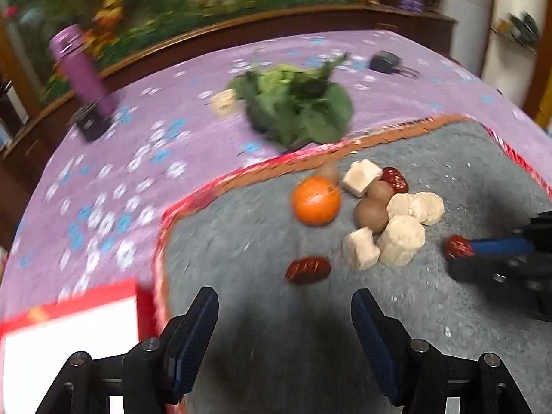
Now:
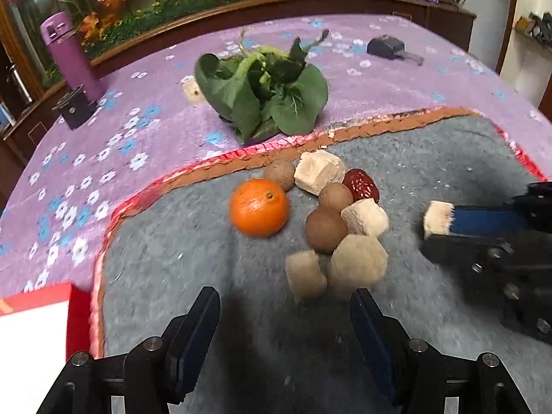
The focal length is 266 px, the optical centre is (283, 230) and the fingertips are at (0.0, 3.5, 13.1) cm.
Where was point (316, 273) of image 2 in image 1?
[374, 247]
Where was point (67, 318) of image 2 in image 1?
[136, 313]
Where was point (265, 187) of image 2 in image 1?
[325, 183]
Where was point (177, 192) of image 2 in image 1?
[233, 192]
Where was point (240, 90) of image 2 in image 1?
[281, 104]
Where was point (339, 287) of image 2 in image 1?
[391, 258]
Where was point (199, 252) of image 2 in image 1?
[267, 240]
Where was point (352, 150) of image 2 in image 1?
[376, 154]
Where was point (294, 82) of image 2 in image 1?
[321, 98]
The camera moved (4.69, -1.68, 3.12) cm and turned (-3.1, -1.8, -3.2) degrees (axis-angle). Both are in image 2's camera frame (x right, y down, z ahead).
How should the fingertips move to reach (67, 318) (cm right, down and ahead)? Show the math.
Same point in image 1: (136, 313)
Lens distortion: too large to triangulate
Depth by eye ≈ 12.4 cm
Right of the camera ≈ -14.2 cm
Down from the camera ≈ 5.8 cm
Offset = (right, down, depth) - fingertips = (-14.2, 5.8, 12.4) - (0.0, 3.5, 13.1) = (-14.2, 2.3, -0.7) cm
Between the fingers? no
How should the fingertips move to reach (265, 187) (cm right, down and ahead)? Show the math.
Same point in image 1: (325, 183)
Lens distortion: small
Corrected for the turn = (325, 183) rotated by (3.1, 1.8, 3.2) degrees = (337, 170)
Shift in x = 337 - 265 = 72 px
Pixels from centre = 337 - 283 = 54 px
Depth = (focal length × move right - pixels from centre × move ahead) / shift = (266 × 4.69 - 54 × 3.12) / 72 = (1247.54 - 168.48) / 72 = 1079.06 / 72 = 15.0 cm
Right of the camera = (x - centre x) × depth / focal length = (265 - 283) × 15.0 / 266 = -1.0 cm
Down from the camera = (y - centre y) × depth / focal length = (187 - 230) × 15.0 / 266 = -2.4 cm
Offset = (right, down, depth) - fingertips = (-1.0, -2.4, 15.0) - (0.0, 3.5, 13.1) = (-1.0, -5.9, 1.9) cm
Between the fingers? no
